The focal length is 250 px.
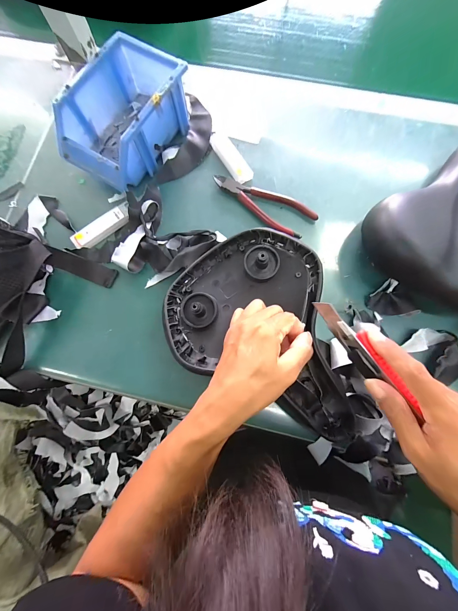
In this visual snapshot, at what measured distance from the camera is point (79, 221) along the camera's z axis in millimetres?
369

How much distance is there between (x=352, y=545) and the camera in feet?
0.50

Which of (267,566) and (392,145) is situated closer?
(267,566)

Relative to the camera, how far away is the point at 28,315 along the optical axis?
0.32 meters

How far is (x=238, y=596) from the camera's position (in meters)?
0.12

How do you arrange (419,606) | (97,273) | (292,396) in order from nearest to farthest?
(419,606), (292,396), (97,273)

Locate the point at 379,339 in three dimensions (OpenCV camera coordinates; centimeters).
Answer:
(12.7, 2.9, 21.2)

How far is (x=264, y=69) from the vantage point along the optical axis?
436 mm

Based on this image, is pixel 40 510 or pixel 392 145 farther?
pixel 40 510

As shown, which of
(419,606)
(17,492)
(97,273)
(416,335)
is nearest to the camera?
(419,606)

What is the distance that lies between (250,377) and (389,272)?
0.23 m

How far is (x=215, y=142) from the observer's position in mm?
383

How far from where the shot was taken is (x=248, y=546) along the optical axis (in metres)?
0.14

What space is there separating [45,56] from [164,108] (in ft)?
1.03

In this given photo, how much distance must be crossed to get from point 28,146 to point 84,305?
0.29m

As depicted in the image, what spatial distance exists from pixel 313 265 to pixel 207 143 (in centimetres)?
26.5

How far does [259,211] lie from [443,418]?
29.9 centimetres

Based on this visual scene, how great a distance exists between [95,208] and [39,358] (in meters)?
0.23

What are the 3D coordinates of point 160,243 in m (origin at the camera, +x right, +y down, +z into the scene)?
(-0.096, -0.088, 0.354)

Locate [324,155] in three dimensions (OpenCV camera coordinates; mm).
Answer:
(148, -232, 388)

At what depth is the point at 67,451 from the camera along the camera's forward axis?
0.65m

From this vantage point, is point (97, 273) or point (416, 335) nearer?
point (416, 335)

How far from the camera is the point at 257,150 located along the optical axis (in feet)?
1.28
